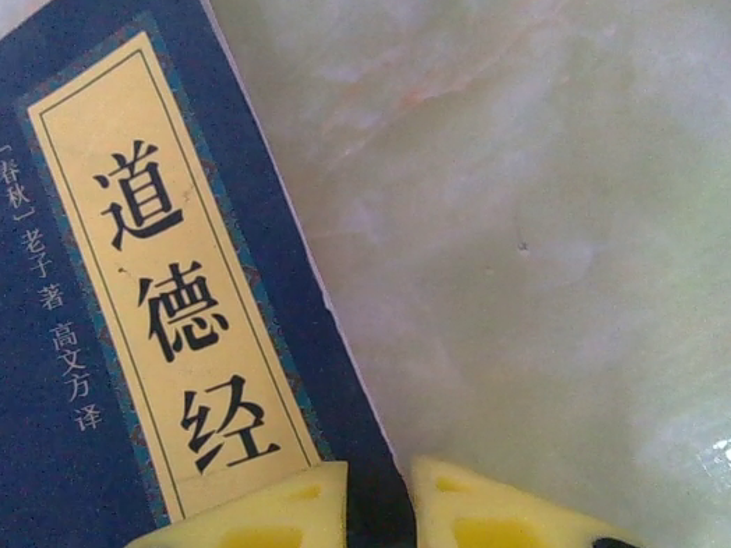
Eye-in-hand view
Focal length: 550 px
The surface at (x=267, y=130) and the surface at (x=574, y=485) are 8.2 cm apart.
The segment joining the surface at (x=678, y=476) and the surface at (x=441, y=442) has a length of 3.8 cm.
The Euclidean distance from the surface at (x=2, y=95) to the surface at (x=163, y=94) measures 3.6 cm.
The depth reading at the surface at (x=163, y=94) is 9.2 cm.
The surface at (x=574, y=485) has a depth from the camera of 9.1 cm.
